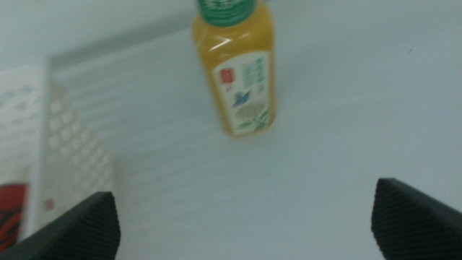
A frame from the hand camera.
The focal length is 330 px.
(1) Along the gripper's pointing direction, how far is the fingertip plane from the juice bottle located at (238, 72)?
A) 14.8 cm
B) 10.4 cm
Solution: A) 14.8 cm
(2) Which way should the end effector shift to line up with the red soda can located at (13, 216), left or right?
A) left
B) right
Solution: A) left
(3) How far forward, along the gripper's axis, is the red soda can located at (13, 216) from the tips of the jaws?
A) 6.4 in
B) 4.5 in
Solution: B) 4.5 in
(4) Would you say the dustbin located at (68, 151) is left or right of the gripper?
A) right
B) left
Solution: B) left
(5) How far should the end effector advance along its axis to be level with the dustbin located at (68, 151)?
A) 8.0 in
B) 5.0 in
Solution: B) 5.0 in
